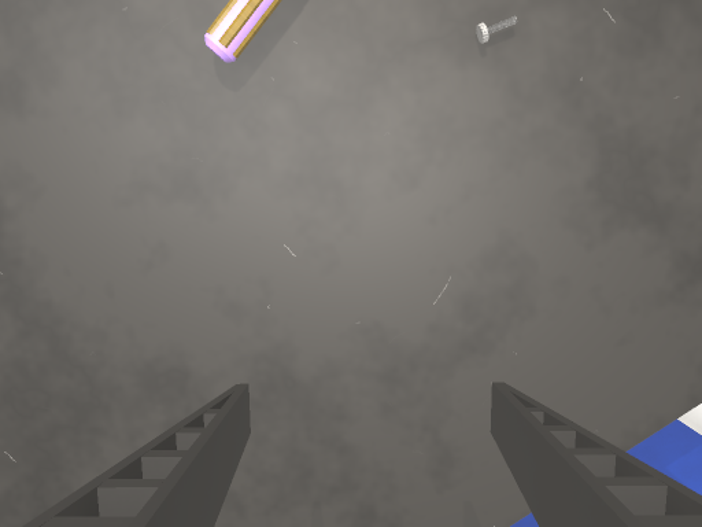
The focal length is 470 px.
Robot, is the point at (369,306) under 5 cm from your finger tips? No
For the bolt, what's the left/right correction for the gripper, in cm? 6.8 right
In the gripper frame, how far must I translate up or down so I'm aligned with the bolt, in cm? 16.0 up
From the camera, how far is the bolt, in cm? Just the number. 24.4
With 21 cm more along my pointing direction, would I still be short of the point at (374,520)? No
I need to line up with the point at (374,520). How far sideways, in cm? 0.7 right
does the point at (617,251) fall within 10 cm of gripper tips No
